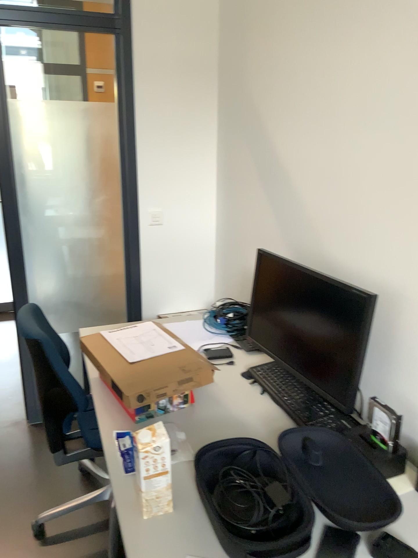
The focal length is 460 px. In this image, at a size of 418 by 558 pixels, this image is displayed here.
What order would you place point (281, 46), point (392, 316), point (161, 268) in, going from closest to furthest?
1. point (392, 316)
2. point (281, 46)
3. point (161, 268)

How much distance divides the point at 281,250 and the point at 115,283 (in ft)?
3.69

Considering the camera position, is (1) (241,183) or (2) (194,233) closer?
(1) (241,183)

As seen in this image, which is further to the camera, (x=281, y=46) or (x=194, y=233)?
(x=194, y=233)

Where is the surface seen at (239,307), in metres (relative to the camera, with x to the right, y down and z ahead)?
(0.15, 0.17, 2.27)

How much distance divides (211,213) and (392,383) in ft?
4.93

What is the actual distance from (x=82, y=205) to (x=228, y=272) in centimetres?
86

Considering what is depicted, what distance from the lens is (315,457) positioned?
1220 mm

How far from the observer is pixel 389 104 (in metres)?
1.25

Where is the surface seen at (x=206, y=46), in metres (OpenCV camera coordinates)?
(-0.01, -1.15, 2.34)

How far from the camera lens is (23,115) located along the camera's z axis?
7.35ft

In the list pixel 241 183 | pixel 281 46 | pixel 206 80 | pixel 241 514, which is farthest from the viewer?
pixel 206 80

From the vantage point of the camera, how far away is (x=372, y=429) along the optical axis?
50.4 inches

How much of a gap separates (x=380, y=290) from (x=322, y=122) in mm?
608

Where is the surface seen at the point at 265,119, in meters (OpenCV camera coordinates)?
(0.24, -0.64, 1.94)

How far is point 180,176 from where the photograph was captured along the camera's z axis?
2.48m

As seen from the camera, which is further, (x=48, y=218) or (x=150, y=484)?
(x=48, y=218)

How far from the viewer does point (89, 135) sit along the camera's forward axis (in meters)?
2.38

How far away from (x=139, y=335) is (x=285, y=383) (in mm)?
551

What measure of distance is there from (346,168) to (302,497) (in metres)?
0.96

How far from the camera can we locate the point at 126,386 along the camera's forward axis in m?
1.37

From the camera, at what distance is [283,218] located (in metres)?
1.88

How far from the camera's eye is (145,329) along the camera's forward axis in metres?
1.76
